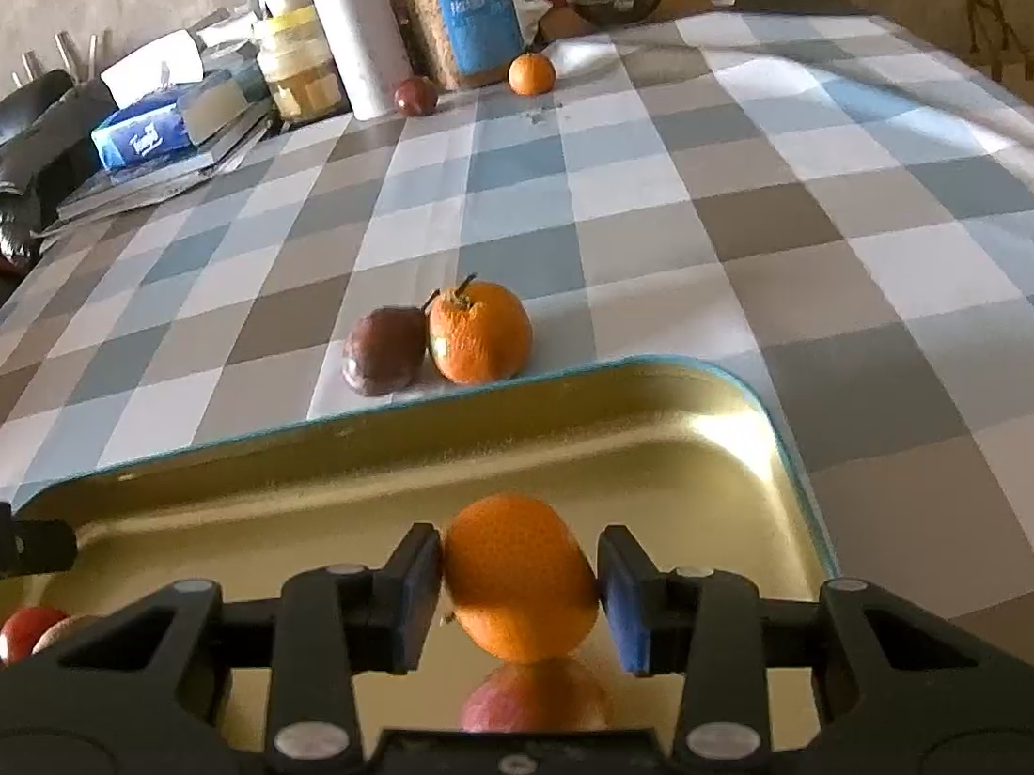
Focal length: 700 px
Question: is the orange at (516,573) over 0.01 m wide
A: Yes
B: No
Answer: A: Yes

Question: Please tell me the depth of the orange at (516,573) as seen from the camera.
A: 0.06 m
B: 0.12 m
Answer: B: 0.12 m

